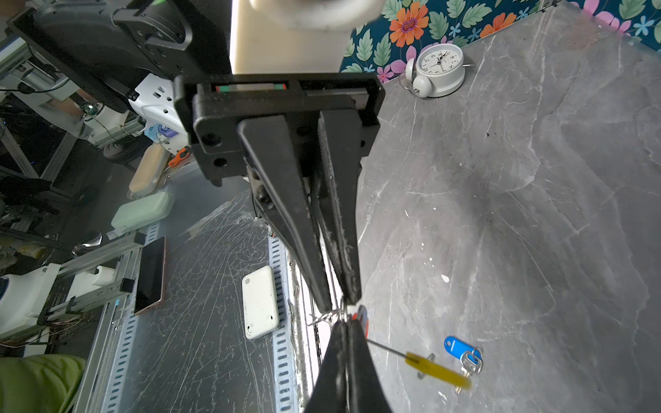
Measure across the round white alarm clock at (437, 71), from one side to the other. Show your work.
Actual size ≈ 12.2 cm
Edge pixels: (426, 49), (448, 93)
Size in the image = sqrt((448 - 426)^2 + (93 - 49)^2) = 49 px
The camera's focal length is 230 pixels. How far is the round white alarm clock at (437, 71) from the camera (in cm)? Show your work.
Distance = focal length * actual size / size in the image = 230 * 12.2 / 49 = 57.3 cm
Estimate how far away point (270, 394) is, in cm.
37.8
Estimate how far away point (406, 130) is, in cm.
54.4
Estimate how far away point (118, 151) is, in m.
1.153
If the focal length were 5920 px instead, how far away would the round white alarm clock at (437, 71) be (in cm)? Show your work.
Distance = focal length * actual size / size in the image = 5920 * 12.2 / 49 = 1474.0 cm
